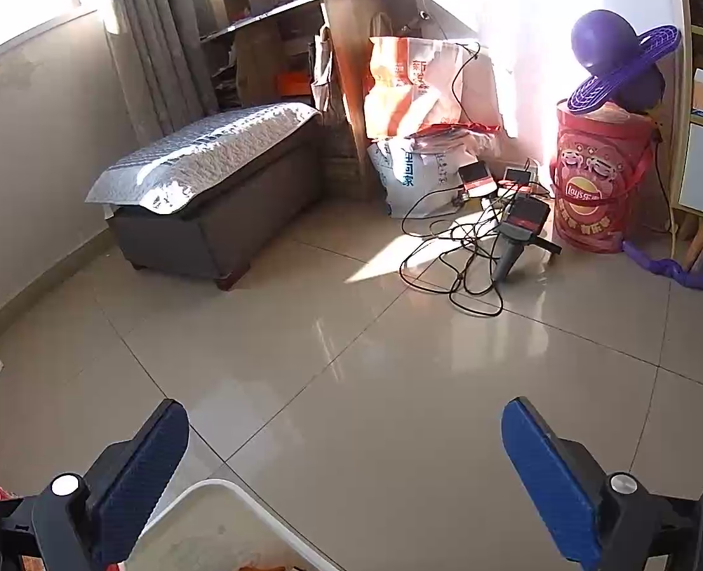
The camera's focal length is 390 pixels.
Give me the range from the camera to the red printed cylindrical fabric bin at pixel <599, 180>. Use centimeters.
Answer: 73.9 centimeters.
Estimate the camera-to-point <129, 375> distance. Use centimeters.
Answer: 84.4 centimeters.
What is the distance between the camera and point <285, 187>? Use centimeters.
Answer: 115.6 centimeters.
